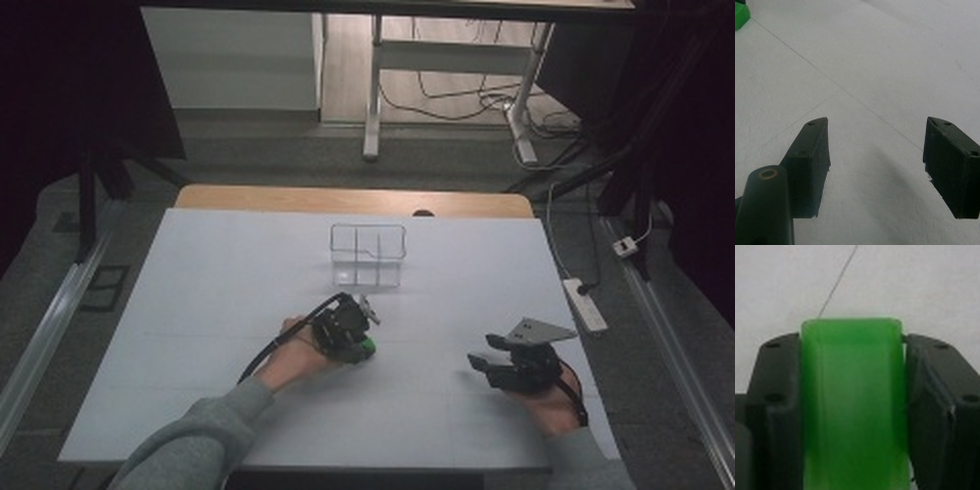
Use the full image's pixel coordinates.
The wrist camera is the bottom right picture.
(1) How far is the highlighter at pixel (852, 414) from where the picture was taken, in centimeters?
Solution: 8.9 cm.
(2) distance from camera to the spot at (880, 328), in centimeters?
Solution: 9.5 cm.
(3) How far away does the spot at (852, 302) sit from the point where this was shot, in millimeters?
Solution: 114 mm.
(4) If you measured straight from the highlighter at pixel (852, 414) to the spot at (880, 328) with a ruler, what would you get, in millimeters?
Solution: 20 mm.
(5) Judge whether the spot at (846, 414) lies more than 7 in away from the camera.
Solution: No.
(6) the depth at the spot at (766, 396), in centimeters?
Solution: 7.9 cm.
